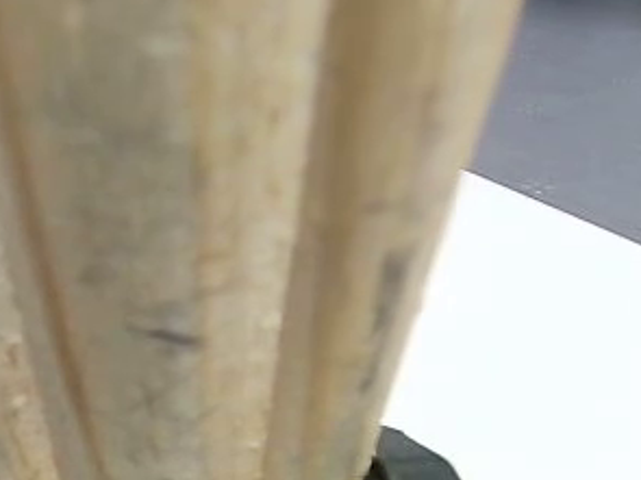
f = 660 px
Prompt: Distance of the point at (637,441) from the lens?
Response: 25.9 centimeters

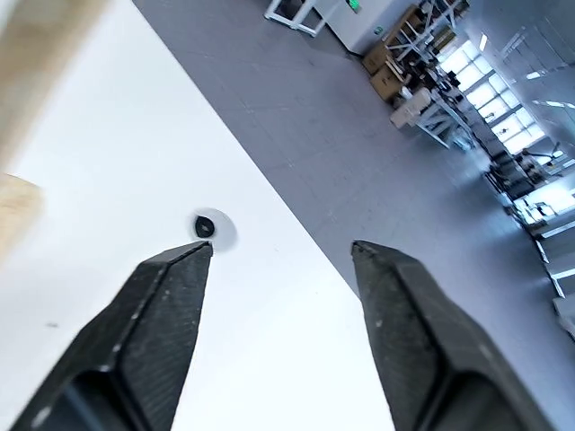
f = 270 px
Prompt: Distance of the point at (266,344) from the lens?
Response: 26.2 centimeters

